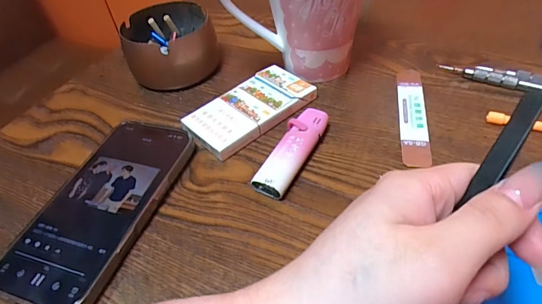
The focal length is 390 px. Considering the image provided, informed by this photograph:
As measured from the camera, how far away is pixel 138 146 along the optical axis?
0.299 meters

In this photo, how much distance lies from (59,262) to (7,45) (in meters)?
1.180

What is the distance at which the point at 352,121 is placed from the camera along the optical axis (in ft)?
1.031

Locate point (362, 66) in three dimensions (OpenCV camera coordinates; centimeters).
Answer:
(8.7, -8.1, 37.0)

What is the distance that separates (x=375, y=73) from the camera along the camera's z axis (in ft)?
1.177

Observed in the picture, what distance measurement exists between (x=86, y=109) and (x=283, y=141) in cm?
19.6

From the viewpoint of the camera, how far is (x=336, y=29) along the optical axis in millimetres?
312

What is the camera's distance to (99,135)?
32.7 centimetres

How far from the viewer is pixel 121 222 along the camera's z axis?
250 mm

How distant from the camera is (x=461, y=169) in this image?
15.5cm

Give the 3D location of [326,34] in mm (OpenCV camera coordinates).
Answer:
(45, -95, 312)

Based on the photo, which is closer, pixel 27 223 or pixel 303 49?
pixel 27 223

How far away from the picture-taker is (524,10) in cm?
41.5

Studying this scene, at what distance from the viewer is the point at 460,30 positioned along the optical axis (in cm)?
40.2

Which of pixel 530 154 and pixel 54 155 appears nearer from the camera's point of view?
pixel 530 154

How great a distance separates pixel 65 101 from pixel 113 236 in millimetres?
196

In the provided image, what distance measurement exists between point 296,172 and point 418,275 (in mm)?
156

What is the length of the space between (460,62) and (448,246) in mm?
283

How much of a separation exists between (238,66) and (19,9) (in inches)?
43.93

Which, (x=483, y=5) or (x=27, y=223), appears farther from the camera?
(x=483, y=5)

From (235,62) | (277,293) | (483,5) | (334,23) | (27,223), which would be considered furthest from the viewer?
(483,5)

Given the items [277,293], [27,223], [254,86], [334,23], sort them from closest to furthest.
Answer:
[277,293] < [27,223] < [334,23] < [254,86]

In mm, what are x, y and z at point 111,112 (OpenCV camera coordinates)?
(-146, -37, 354)
